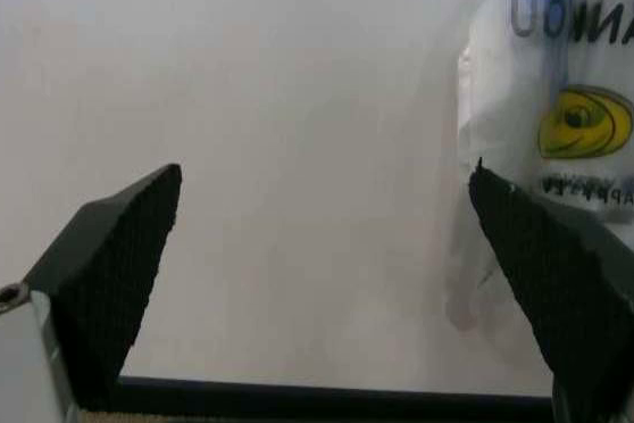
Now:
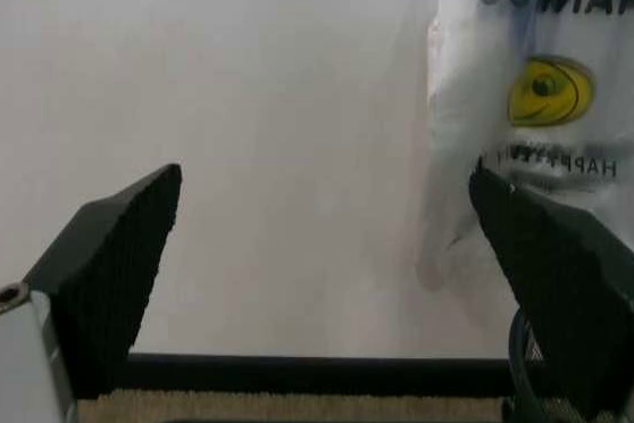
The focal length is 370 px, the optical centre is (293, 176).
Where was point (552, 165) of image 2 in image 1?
[588, 198]
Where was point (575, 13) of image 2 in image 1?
[611, 43]
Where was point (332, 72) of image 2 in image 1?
[359, 102]
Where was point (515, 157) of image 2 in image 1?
[547, 190]
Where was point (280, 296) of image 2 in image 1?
[302, 326]
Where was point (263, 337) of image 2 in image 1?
[284, 368]
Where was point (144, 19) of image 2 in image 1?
[173, 49]
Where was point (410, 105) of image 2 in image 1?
[438, 135]
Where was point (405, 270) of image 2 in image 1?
[431, 303]
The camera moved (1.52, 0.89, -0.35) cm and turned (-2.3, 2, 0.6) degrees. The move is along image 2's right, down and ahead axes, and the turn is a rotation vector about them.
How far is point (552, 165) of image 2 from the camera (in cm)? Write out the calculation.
In image 1: (588, 198)
Lens distortion: small
Without the rotation = (588, 198) rotated by (2.3, -2, -0.6) degrees = (567, 180)
Shift in x = 567 - 552 = 15 px
Pixels from centre = 567 - 293 = 274 px
Depth = (focal length * move right - pixels from centre * move ahead) / shift = (370 * 1.52 - 274 * (-0.35)) / 15 = (562.4 - (-95.9)) / 15 = 658.3 / 15 = 43.9 cm
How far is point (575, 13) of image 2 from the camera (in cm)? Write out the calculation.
In image 1: (611, 43)
Lens distortion: small, but non-square pixels can throw off triangulation
Depth: about 39.5 cm
